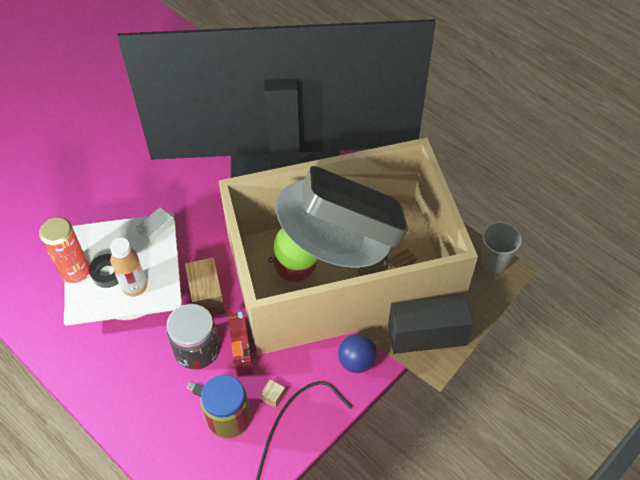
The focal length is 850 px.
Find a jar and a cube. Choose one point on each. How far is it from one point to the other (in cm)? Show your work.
Jar: at (225, 406), depth ≈ 132.6 cm
Cube: at (273, 393), depth ≈ 141.7 cm
Gap in the image plane ≈ 7.0 cm
Depth gap = 141.7 - 132.6 = 9.1 cm
Distance = √(gap in the image plane² + depth gap²) = √(7.0² + 9.1²) = 11.5 cm
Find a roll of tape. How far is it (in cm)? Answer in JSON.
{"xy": [96, 269], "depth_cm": 147.4}
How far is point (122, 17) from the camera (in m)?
1.949
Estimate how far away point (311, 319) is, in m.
1.428
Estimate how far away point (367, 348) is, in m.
1.425
